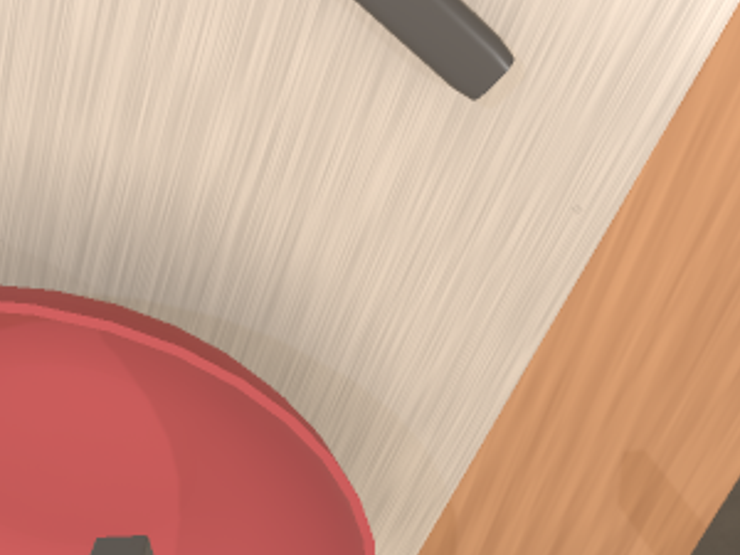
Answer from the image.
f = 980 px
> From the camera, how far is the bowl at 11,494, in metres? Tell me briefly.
0.325 metres.
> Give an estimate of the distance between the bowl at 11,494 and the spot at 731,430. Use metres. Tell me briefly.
Approximately 0.238 metres.
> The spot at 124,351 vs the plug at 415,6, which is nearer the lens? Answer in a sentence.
It's the plug at 415,6.
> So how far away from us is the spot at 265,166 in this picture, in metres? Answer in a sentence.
Its depth is about 0.261 metres.
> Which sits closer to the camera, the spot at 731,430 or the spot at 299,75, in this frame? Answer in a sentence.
I'd say the spot at 299,75.
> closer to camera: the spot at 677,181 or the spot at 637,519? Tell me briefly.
the spot at 677,181
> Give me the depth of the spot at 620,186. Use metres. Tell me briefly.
Close to 0.265 metres.
